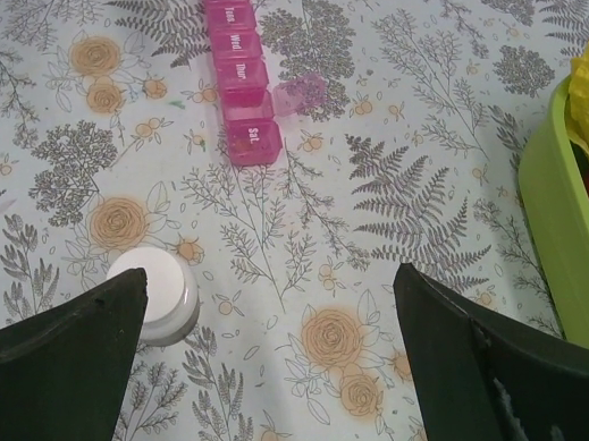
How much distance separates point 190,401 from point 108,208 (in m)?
0.146

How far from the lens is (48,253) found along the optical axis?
0.971 ft

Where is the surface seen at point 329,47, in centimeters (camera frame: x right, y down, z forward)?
(3.1, -15.4, 39.8)

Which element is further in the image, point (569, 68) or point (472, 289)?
point (569, 68)

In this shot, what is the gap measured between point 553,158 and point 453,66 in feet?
0.479

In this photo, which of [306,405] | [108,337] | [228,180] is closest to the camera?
[108,337]

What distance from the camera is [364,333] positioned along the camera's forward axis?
12.45 inches

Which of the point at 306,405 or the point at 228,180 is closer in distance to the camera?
the point at 306,405

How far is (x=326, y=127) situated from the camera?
1.208 ft

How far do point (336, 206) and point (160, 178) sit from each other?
135mm

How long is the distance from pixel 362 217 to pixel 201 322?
0.144 meters

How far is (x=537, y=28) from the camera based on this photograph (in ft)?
1.479

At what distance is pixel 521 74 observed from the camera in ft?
1.398

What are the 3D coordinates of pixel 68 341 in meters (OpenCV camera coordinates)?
(-0.048, 0.026, 0.092)

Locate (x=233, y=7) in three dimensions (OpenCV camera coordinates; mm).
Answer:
(-51, -176, 365)

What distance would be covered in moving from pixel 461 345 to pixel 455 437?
0.073 ft

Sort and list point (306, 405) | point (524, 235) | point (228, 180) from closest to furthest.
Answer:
point (306, 405) → point (228, 180) → point (524, 235)

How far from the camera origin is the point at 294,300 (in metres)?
0.315

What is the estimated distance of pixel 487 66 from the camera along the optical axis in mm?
422

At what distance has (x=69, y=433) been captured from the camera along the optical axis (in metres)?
0.092

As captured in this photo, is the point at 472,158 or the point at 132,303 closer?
the point at 132,303

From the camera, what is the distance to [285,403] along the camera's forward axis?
0.956ft

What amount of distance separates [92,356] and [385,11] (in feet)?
1.364
